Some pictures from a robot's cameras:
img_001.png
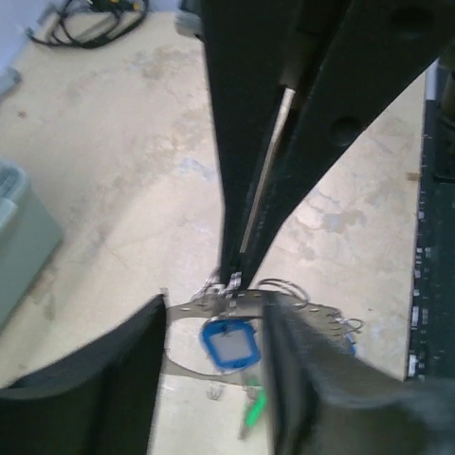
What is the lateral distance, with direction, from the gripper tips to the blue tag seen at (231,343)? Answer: Right: 4mm.
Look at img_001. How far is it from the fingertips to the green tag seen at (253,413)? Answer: 253mm.
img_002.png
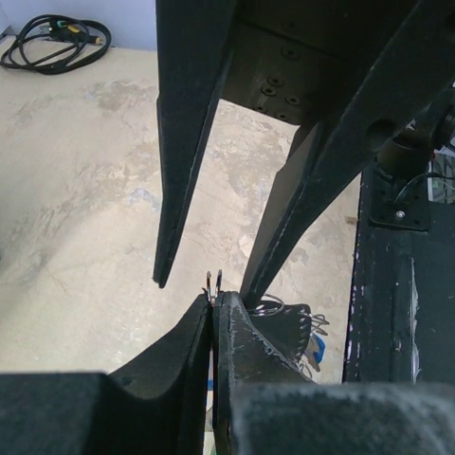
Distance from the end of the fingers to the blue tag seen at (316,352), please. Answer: 280mm.
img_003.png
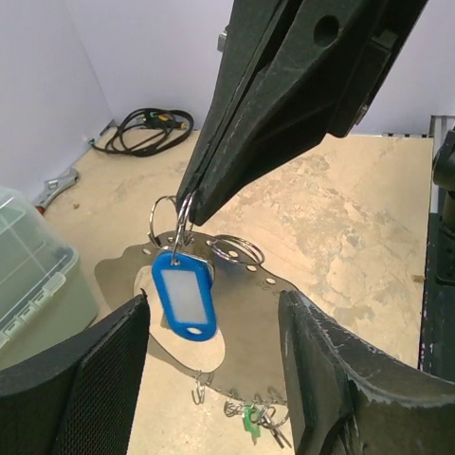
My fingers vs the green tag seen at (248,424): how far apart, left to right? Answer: Right: 16mm.
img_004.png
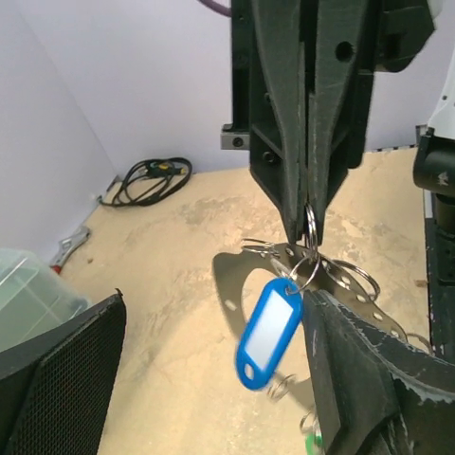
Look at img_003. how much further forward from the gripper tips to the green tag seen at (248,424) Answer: 47mm.
